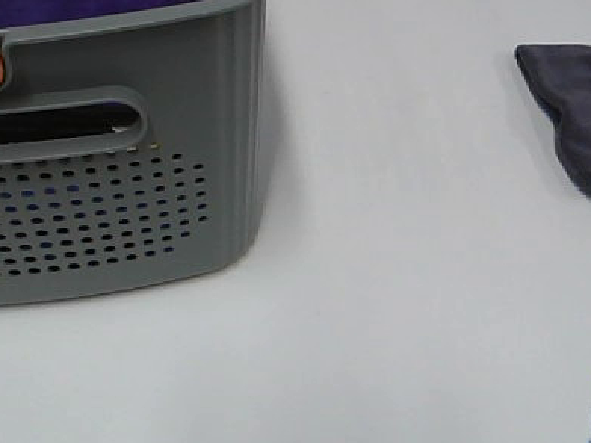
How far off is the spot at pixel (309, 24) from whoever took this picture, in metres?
0.625 metres
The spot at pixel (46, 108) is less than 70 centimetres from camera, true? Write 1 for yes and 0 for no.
1
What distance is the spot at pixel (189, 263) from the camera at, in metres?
0.430 metres
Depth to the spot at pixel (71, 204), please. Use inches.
14.5 inches
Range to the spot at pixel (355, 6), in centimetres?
64.4 centimetres
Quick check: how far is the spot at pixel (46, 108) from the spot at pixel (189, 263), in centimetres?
14.2 centimetres
